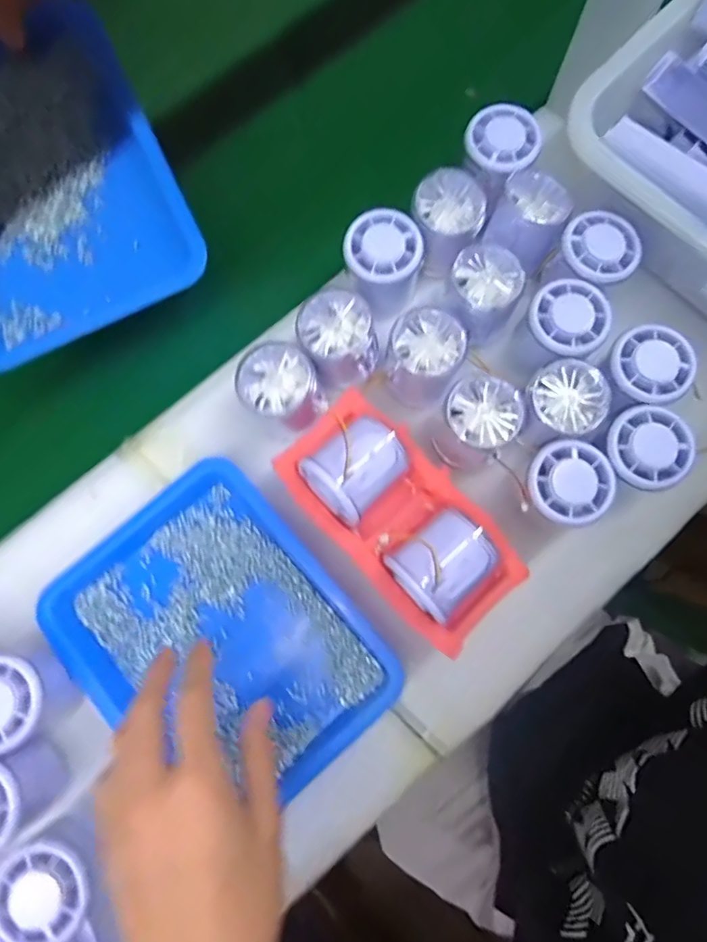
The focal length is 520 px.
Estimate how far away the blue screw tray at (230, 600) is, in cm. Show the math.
Opposite edges: (119, 526), (322, 771)
True size ≈ 23.0 cm
Size in pixels = sqrt((322 - 119)^2 + (771 - 526)^2) = 318 px
Depth = focal length * true size / size in pixels = 520 * 23.0 / 318 = 37.6 cm
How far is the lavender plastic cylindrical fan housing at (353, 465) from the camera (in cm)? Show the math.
Opposite edges: (393, 429), (321, 502)
True size ≈ 7.1 cm
Size in pixels = sqrt((393 - 321)^2 + (502 - 429)^2) = 103 px
Depth = focal length * true size / size in pixels = 520 * 7.1 / 103 = 35.8 cm
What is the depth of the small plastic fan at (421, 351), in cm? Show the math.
Opposite edges: (422, 306), (422, 407)
True size ≈ 7.7 cm
Size in pixels = 407 - 306 = 101 px
Depth = focal length * true size / size in pixels = 520 * 7.7 / 101 = 39.6 cm
